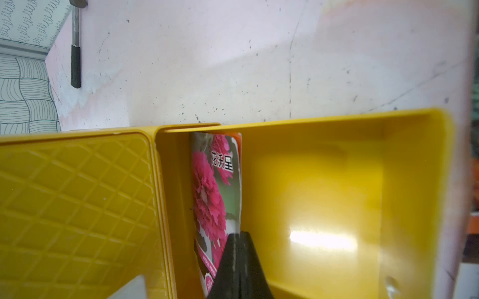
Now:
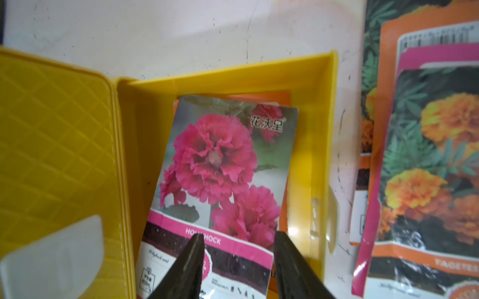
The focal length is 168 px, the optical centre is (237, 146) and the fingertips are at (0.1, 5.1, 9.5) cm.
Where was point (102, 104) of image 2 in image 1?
[141, 159]
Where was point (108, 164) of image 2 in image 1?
[150, 217]
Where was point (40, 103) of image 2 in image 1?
[85, 176]
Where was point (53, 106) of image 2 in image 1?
[97, 176]
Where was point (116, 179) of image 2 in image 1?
[158, 229]
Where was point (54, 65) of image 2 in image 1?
[96, 135]
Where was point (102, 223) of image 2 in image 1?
[145, 281]
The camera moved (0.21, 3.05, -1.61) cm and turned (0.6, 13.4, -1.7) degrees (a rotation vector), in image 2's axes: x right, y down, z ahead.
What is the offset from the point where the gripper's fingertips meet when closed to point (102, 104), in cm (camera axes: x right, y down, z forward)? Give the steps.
Same point in image 1: (141, 159)
Lens distortion: small
Corrected for the turn = (141, 159) rotated by (-0.6, -13.4, 1.7) degrees = (79, 159)
Disparity in y = 159 - 104 = 55 px
Pixels from centre = 159 - 146 = 13 px
Depth = (focal length * move down - pixels from centre * move ahead) / disparity = (168 * 3.05 - 13 * (-1.61)) / 55 = (512.4 - (-20.93)) / 55 = 533.33 / 55 = 9.7 cm
Right of the camera = (x - centre x) * depth / focal length = (102 - 237) * 9.7 / 168 = -7.8 cm
Down from the camera = (y - centre y) * depth / focal length = (104 - 146) * 9.7 / 168 = -2.4 cm
Offset = (right, down, depth) - fingertips = (-7.8, -2.4, 9.7) - (0.1, 5.1, 9.5) = (-7.9, -7.5, 0.2) cm
If I closed now, would that point be between the fingertips? no
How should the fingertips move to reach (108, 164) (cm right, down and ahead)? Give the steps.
Same point in image 1: (150, 217)
Lens distortion: small
Corrected for the turn = (150, 217) rotated by (-0.6, -13.4, 1.7) degrees = (89, 228)
Disparity in y = 228 - 164 = 64 px
Pixels from centre = 228 - 146 = 82 px
Depth = (focal length * move down - pixels from centre * move ahead) / disparity = (168 * 3.05 - 82 * (-1.61)) / 64 = (512.4 - (-132.02)) / 64 = 644.42 / 64 = 10.1 cm
Right of the camera = (x - centre x) * depth / focal length = (108 - 237) * 10.1 / 168 = -7.8 cm
Down from the camera = (y - centre y) * depth / focal length = (164 - 146) * 10.1 / 168 = 1.1 cm
Offset = (right, down, depth) - fingertips = (-7.8, 1.1, 10.1) - (0.1, 5.1, 9.5) = (-7.9, -4.0, 0.6) cm
If I closed now, would that point be between the fingertips? no
